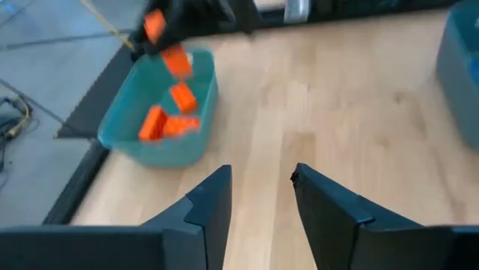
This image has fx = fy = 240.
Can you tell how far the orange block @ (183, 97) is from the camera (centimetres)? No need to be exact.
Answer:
43 cm.
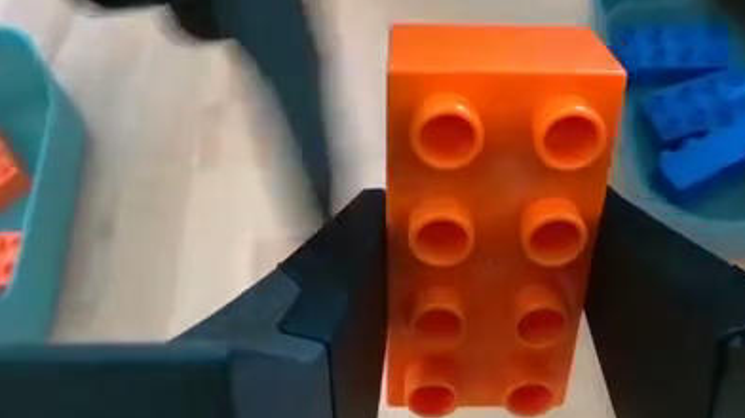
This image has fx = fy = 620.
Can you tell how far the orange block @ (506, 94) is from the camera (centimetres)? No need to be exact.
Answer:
8 cm.
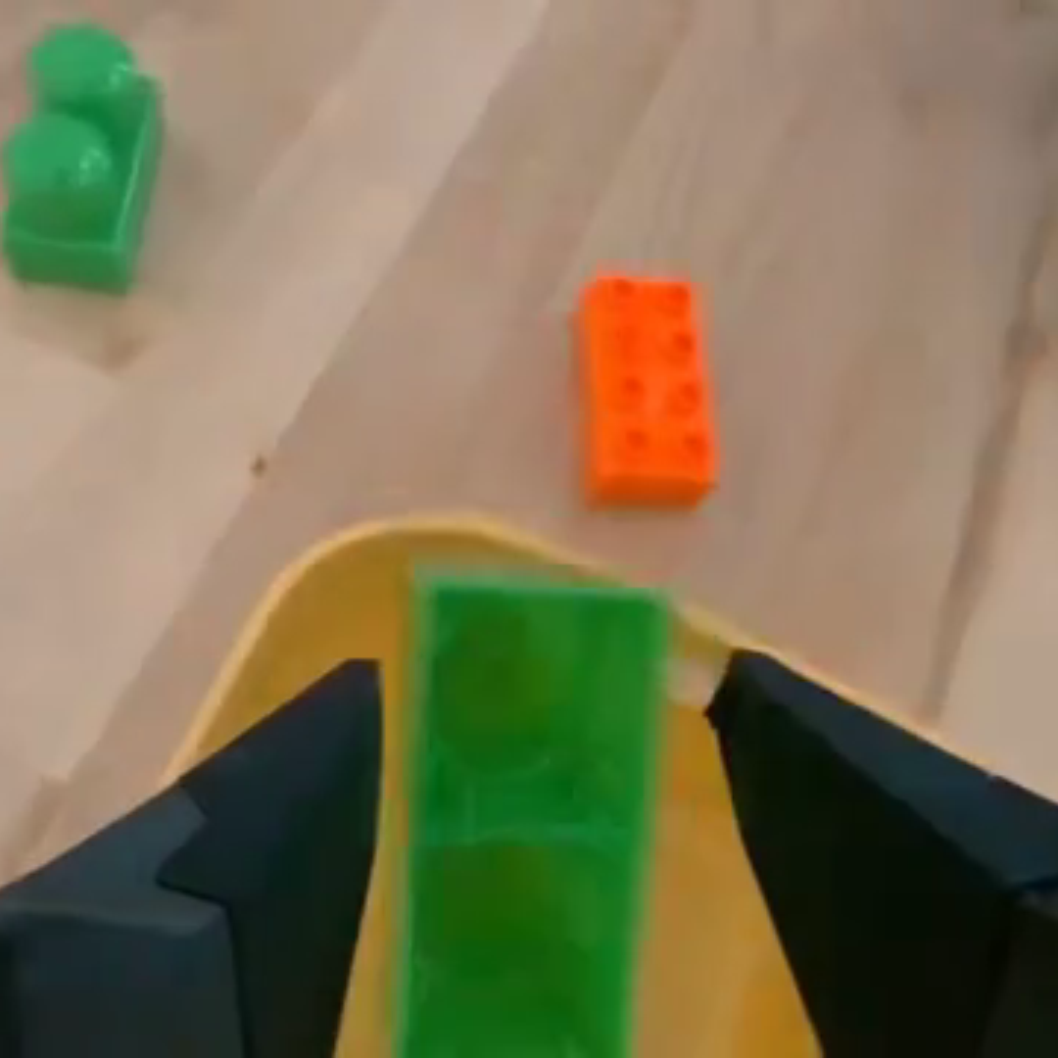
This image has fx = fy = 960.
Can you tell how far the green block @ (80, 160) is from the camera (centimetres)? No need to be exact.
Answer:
24 cm.
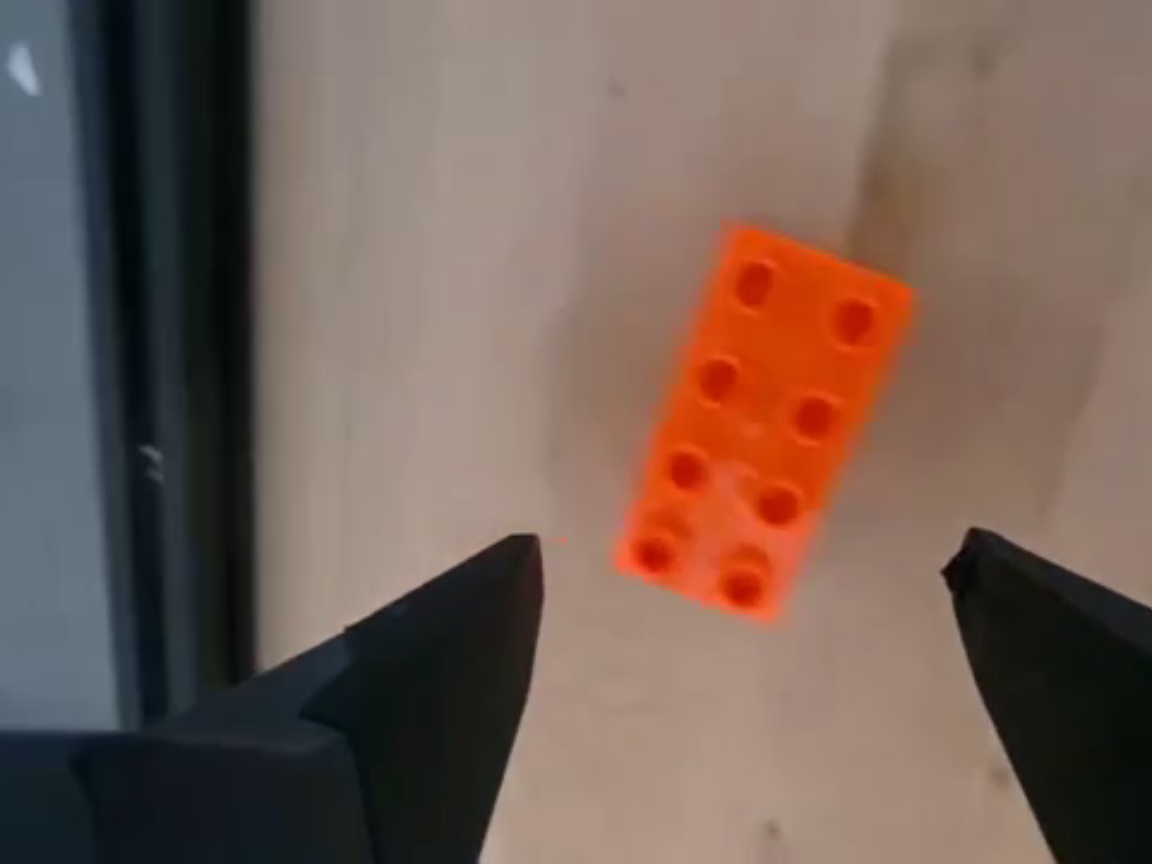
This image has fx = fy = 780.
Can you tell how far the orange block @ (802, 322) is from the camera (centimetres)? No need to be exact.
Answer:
11 cm.
